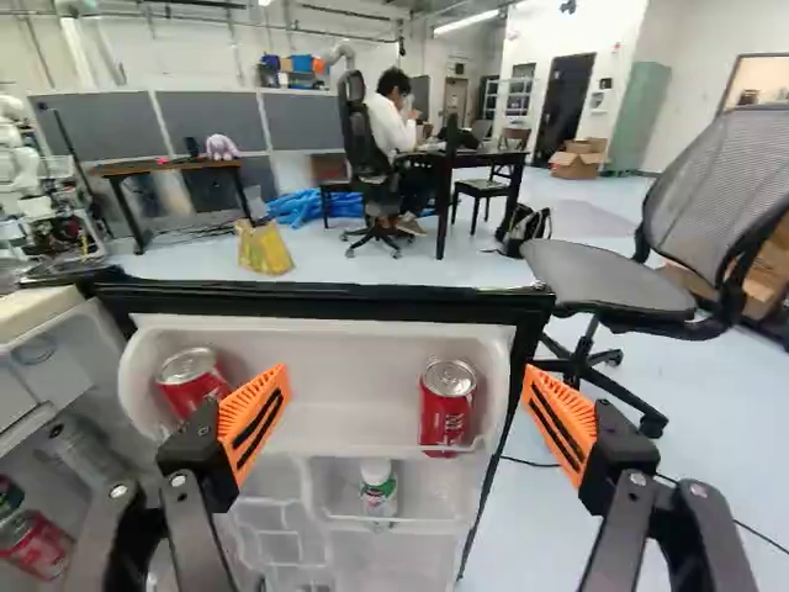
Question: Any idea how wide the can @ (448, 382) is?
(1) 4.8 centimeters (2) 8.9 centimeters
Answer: 1

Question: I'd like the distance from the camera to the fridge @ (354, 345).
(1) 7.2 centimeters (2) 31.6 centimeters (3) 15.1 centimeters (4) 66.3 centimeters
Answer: 2

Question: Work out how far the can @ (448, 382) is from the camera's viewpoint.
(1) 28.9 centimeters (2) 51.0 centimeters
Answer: 1

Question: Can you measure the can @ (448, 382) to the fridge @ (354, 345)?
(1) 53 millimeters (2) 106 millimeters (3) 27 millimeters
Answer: 2

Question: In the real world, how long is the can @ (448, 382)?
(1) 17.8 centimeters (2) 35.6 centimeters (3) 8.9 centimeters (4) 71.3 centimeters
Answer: 3

